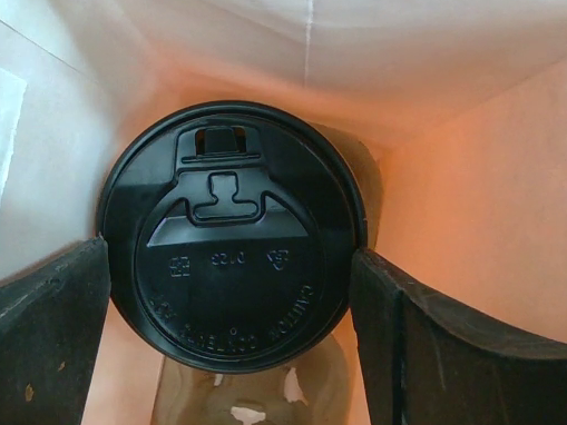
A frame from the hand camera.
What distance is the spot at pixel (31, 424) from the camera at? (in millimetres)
93
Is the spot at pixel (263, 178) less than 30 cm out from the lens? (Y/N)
Y
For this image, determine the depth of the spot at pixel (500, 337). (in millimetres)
80
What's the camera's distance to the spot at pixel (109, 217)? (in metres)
0.140
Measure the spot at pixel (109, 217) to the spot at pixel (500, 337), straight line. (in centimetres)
10.7
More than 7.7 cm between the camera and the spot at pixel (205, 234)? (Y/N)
Y
